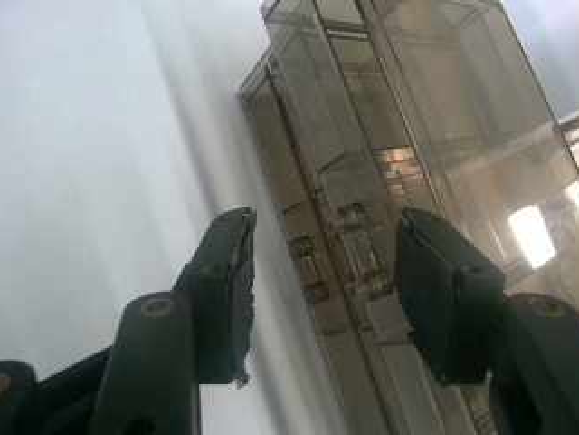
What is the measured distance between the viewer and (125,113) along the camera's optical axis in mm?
206

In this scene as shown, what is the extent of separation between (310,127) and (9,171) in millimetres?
137

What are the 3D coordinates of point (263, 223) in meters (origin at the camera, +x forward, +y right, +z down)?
(0.225, -0.015, 0.004)

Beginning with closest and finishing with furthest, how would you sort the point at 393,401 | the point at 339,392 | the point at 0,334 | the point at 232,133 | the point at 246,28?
the point at 0,334 < the point at 393,401 < the point at 339,392 < the point at 232,133 < the point at 246,28

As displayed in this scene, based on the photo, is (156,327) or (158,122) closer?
(156,327)

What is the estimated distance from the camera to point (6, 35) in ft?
0.624

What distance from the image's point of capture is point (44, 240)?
171 millimetres

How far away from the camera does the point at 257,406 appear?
193mm

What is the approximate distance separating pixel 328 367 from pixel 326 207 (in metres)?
0.090

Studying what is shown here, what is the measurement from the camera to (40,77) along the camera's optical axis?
7.55 inches

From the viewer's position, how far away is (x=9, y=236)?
0.544 feet

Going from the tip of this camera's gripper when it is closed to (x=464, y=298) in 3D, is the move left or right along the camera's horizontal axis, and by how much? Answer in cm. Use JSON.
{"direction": "right", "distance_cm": 2.3}

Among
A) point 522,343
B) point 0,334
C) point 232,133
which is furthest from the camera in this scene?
point 232,133

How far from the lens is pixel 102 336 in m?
0.171

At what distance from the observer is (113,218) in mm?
188

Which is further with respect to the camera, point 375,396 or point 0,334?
point 375,396

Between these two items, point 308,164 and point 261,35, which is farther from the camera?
point 261,35

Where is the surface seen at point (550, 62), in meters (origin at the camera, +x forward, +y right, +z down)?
(1.383, 0.933, -0.552)

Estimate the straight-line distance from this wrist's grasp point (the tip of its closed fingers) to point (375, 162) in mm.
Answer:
64

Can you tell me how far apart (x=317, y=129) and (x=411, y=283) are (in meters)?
0.111

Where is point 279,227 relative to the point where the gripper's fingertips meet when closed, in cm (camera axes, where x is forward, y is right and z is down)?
(11.7, -1.5, -0.1)

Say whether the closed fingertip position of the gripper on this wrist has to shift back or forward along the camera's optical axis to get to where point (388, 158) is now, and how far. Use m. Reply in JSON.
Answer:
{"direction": "forward", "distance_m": 0.048}

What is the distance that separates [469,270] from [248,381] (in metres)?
0.151

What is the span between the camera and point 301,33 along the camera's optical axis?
0.182 metres

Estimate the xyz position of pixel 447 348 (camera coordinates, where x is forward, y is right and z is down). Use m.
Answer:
(0.076, 0.031, 0.026)

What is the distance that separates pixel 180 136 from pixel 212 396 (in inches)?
5.30

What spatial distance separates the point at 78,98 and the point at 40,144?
1.22 inches
